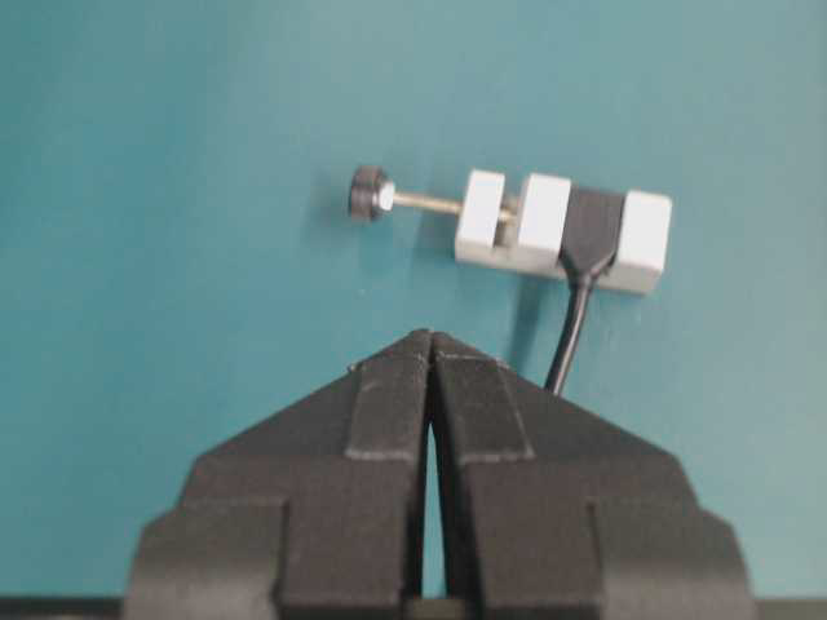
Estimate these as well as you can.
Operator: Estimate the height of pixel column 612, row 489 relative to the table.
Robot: It's 19.0 cm up.
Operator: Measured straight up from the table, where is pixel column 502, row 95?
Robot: Its height is 0.0 cm.
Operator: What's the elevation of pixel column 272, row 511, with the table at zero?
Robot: It's 19.1 cm up.
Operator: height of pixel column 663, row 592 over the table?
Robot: It's 19.7 cm up.
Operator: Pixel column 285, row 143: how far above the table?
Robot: Its height is 0.0 cm.
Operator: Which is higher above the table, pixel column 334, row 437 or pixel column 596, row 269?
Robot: It's pixel column 334, row 437.
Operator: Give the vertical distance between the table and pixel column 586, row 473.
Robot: It's 18.8 cm up.
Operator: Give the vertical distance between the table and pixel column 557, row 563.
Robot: It's 19.6 cm up.
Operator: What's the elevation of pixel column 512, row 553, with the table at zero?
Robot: It's 19.5 cm up.
